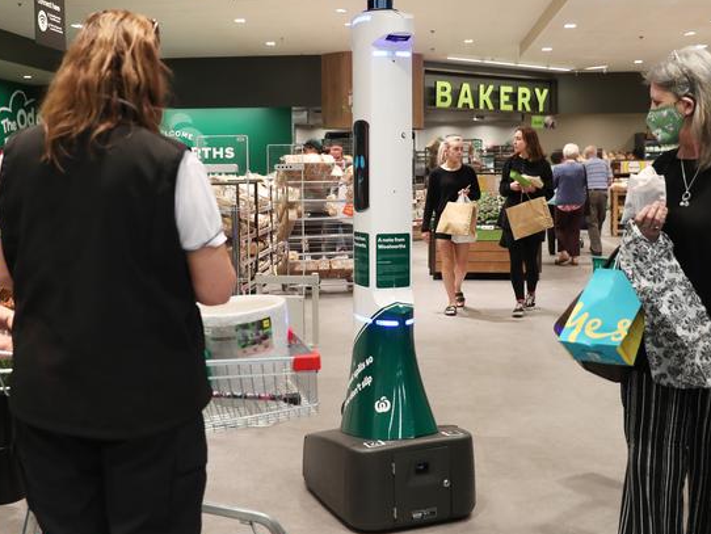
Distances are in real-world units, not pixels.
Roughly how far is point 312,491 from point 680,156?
1.93 metres

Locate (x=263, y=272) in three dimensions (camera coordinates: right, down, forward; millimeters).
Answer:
(-873, 50, 8344)

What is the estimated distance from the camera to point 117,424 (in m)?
1.47

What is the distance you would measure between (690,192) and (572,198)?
9.02 metres

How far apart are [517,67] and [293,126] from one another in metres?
5.58

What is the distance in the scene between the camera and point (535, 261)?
750cm

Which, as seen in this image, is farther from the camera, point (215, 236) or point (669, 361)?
point (669, 361)

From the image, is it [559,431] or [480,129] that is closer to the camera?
[559,431]

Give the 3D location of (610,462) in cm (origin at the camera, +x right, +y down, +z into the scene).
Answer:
(109, 83, 375)

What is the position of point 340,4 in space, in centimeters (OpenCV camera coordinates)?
(-21, -362, 1215)

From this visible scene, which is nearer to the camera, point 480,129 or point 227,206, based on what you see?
point 227,206

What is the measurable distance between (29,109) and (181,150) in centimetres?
1833

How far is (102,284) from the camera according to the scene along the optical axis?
1.44 metres

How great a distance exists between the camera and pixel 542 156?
748 cm

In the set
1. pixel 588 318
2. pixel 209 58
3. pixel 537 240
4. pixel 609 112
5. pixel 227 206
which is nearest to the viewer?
pixel 588 318

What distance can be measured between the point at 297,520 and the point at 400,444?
19.7 inches

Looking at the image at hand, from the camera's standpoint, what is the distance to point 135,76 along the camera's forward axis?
148cm

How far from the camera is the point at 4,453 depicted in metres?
3.00

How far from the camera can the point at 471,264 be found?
9956 mm

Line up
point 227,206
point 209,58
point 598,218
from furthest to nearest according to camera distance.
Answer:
point 209,58
point 598,218
point 227,206

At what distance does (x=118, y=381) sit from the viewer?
1.46 m

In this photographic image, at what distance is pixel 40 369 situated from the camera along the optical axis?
148 centimetres

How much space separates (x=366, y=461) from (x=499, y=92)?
18.1m
